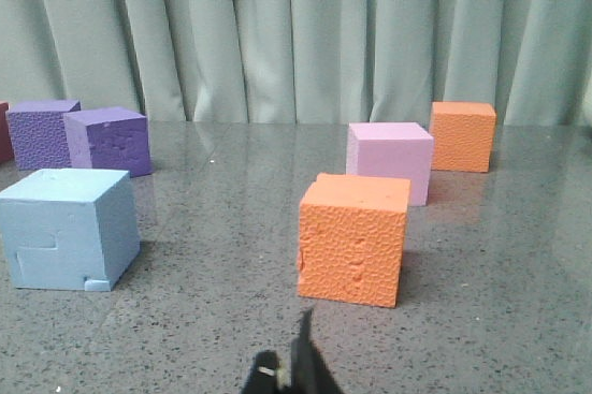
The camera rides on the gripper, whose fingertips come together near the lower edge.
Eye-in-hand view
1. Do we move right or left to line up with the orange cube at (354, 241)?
Right, no doubt.
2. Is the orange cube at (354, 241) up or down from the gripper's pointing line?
Move the gripper down.
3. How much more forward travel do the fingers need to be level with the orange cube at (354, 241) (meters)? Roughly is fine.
Around 0.18 m to go.
